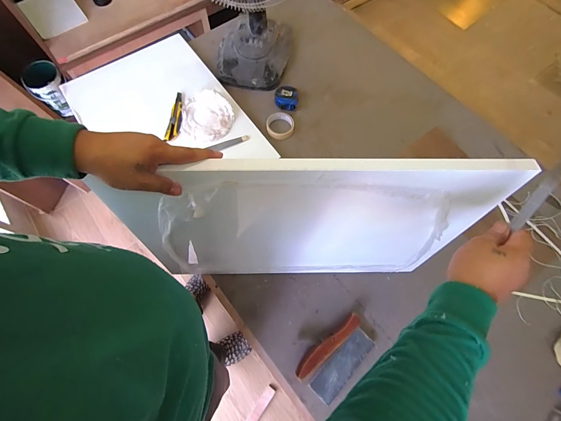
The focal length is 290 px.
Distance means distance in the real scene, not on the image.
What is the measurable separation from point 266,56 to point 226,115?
0.872ft

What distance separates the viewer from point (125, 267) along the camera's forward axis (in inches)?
13.37

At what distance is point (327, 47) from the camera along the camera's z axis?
3.377ft

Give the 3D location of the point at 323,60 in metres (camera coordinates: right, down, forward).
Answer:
(0.152, -0.527, 1.008)

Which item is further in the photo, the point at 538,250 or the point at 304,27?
the point at 304,27

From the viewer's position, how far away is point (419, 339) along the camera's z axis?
1.023ft

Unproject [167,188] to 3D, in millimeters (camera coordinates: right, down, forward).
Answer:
(-155, -30, 394)

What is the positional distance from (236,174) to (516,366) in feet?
2.624

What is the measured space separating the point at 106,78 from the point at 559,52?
2590mm

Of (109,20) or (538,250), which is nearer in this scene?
(538,250)

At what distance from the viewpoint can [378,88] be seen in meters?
0.964

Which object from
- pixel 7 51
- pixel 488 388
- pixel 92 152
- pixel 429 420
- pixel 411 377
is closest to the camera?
pixel 429 420

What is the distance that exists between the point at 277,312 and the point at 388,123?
0.724 meters

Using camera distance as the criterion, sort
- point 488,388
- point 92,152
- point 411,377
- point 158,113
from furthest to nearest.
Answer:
point 158,113
point 488,388
point 92,152
point 411,377

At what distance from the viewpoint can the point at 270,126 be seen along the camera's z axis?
92.3cm

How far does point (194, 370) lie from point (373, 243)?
0.426m

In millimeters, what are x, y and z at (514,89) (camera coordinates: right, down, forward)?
(1379, -713, 1688)

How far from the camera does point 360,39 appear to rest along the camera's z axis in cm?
101.8

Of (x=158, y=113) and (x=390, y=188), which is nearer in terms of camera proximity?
(x=390, y=188)

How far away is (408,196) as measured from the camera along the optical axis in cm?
44.7

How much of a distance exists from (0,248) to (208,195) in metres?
0.230

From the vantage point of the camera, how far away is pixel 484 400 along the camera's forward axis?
2.162 feet

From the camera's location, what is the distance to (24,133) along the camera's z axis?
309mm
